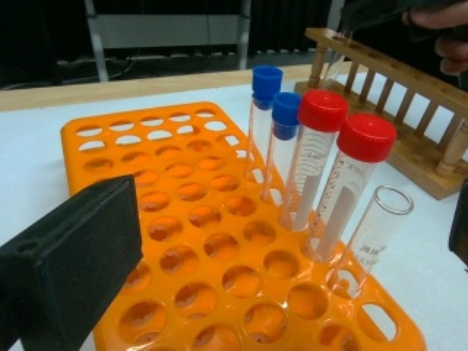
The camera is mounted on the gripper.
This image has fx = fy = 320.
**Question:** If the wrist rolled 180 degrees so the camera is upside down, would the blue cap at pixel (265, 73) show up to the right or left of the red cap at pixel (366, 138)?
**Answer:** right

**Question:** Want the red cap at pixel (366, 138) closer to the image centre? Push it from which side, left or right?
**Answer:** right

